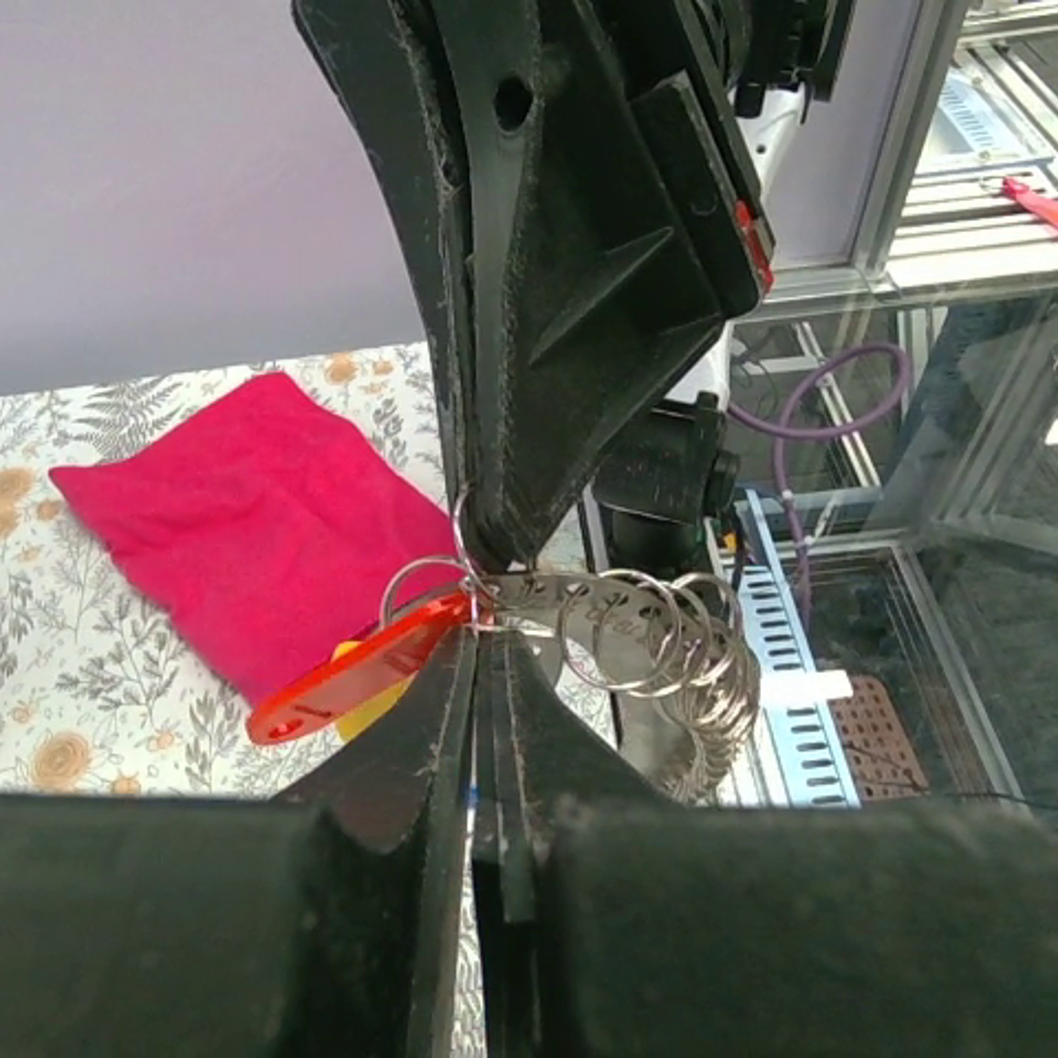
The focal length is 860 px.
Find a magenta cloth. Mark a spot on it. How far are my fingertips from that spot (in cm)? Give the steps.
Where the fingertips would meet: pixel (472, 647), depth ≈ 14.9 cm
Magenta cloth: pixel (261, 523), depth ≈ 63.9 cm
Forward = object depth − fingertip depth = 63.9 − 14.9 = 49.0 cm
Right of the fingertips ≈ -17.0 cm
Down from the fingertips ≈ -3.1 cm
Distance = √(forward² + right² + down²) = √(49.0² + (-17.0)² + (-3.1)²) = 52.0 cm
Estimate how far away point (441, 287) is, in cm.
15.8
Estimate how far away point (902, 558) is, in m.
0.60
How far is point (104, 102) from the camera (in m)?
0.65
